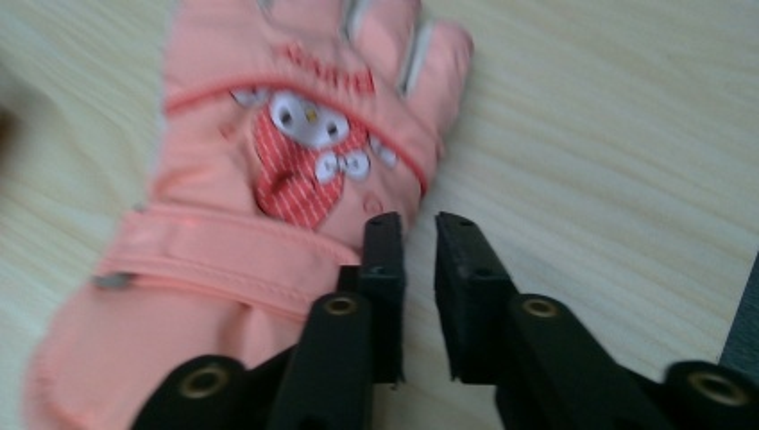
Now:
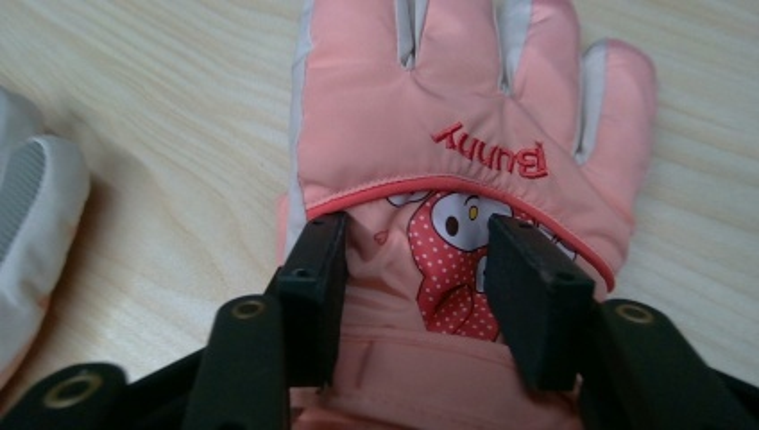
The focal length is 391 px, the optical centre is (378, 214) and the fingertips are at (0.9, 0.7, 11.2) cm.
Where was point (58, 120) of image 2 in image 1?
out of view
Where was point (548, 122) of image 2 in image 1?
[378, 65]
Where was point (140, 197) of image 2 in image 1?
[47, 130]
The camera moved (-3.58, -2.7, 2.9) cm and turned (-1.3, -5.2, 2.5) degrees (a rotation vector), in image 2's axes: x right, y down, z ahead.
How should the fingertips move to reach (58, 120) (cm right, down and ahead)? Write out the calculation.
Same point in image 1: out of view, so can't triangulate
Depth by eye ~ 16.9 cm
Right of the camera ~ -14.0 cm
Down from the camera ~ -4.1 cm
Offset = (right, down, depth) - fingertips = (-14.0, -4.1, 16.9) - (0.9, 0.7, 11.2) = (-14.9, -4.8, 5.7) cm
Between the fingers? no
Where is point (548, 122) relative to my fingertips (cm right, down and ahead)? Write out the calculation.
Same point in image 1: (378, 65)
Lens distortion: small
Corrected for the turn = (378, 65) rotated by (1.3, 5.2, -2.5) degrees = (407, 54)
Parallax in x = 407 - 548 = -141 px
Pixels from centre = 407 - 378 = 29 px
Depth = (focal length * move right - pixels from centre * move ahead) / parallax = (391 * (-3.58) - 29 * 2.9) / (-141) = (-1399.78 - 84.1) / (-141) = -1483.88 / (-141) = 10.5 cm
Right of the camera = (x - centre x) * depth / focal length = (548 - 378) * 10.5 / 391 = 4.6 cm
Down from the camera = (y - centre y) * depth / focal length = (122 - 214) * 10.5 / 391 = -2.5 cm
Offset = (right, down, depth) - fingertips = (4.6, -2.5, 10.5) - (0.9, 0.7, 11.2) = (3.7, -3.2, -0.7) cm
Between the fingers? no
